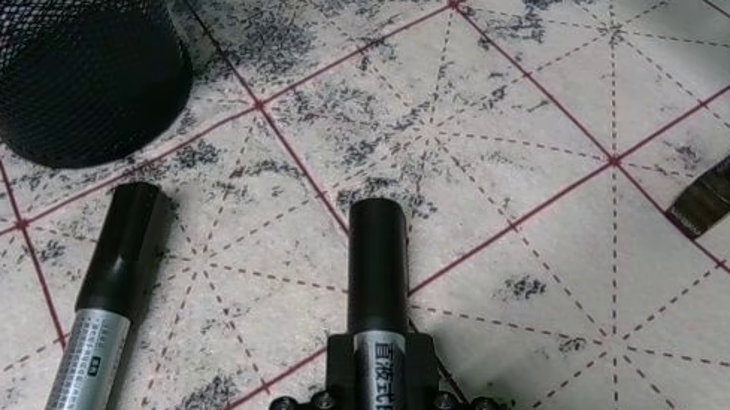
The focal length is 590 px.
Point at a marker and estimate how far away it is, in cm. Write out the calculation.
Location: (121, 273)
Edges: (66, 349), (118, 367)
Size in the image = √((118 − 66)² + (367 − 349)²) = 55 px
Actual size ≈ 1.6 cm
Depth = focal length × actual size / size in the image = 590 × 1.6 / 55 = 17.2 cm
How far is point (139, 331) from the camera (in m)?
0.192
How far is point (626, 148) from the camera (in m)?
0.222
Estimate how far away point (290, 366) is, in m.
0.185
